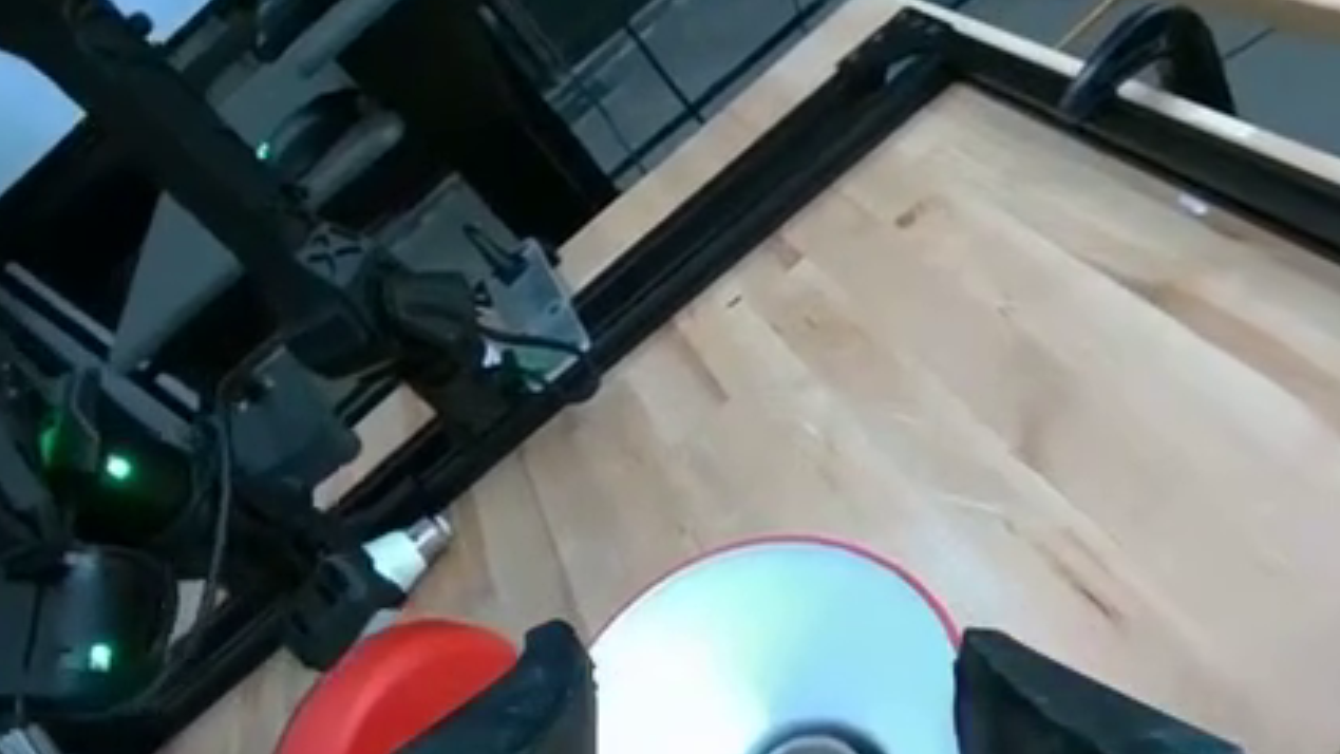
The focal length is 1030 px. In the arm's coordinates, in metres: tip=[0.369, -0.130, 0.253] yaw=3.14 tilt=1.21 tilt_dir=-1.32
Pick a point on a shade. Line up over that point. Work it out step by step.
Shade: pixel (768, 749)
Going straight down, the gripper lands: below the image
Gap right in the image ~ -0.099 m
Gap up in the image ~ 0.115 m
Image right, in the arm's axes = (cos(yaw), sin(yaw)) = (cos(3.14), sin(3.14)) = (-1.000, 0.002)
Image up, in the arm's axes = (-sin(yaw), cos(yaw)) = (-0.002, -1.000)
Move = gap right * image right + gap up * image up = -0.099 * (-1.000, 0.002) + 0.115 * (-0.002, -1.000) = (0.099, -0.115) m
New position = tip + move = (0.369, -0.130) + (0.099, -0.115) = (0.468, -0.245) m
Length of the move = sqrt(0.099**2 + (-0.115)**2) = 0.152 m
Lined up before the move (within 0.02 m)? 0.152 >= 0.02, so no
